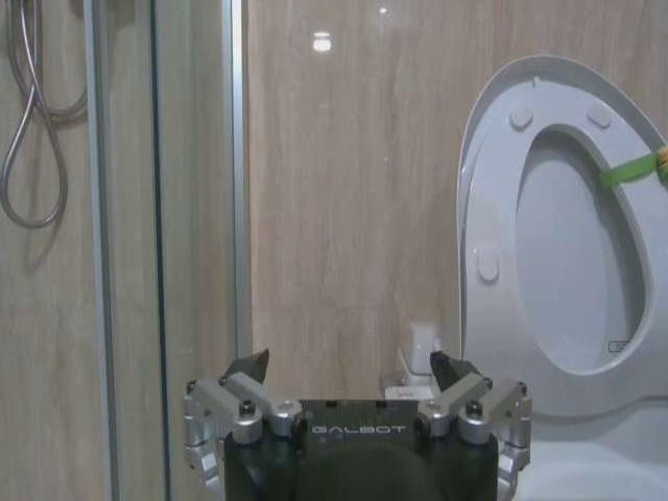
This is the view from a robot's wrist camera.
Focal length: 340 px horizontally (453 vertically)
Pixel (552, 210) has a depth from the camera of 23.1 in.
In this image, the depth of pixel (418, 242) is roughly 32.6 in.
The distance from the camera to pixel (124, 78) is 31.0 in.
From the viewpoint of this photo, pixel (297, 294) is 32.1 in away.
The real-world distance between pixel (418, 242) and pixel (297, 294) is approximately 12.1 in.
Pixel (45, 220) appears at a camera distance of 31.7 in.
